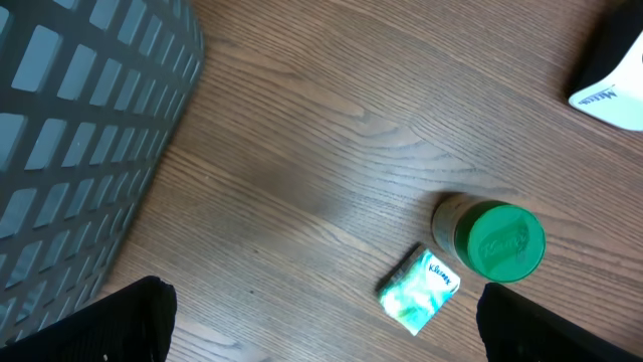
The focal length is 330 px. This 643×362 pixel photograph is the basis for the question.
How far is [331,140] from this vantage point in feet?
1.114

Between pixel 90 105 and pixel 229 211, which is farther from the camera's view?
pixel 229 211

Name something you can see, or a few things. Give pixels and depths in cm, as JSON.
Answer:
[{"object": "grey basket", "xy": [81, 131], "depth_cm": 17.2}]

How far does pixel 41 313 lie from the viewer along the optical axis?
8.80 inches

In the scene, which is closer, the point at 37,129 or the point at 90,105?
the point at 37,129

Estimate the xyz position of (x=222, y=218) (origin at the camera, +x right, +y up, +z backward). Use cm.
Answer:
(-10.5, -3.9, -34.3)

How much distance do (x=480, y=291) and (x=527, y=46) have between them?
26.4 cm

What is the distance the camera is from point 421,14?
333 mm

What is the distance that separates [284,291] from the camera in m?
0.350

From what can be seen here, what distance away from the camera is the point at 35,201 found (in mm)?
162

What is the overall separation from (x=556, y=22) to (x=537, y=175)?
0.160m

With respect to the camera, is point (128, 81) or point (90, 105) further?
point (128, 81)

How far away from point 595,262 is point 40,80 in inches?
19.17

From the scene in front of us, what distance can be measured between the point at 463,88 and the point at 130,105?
0.997 ft

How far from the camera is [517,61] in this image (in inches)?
13.28

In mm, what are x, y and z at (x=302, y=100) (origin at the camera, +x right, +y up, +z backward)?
(-20, 84, -336)

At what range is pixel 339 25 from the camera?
1.089 ft

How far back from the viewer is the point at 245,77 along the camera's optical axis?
1.094 ft
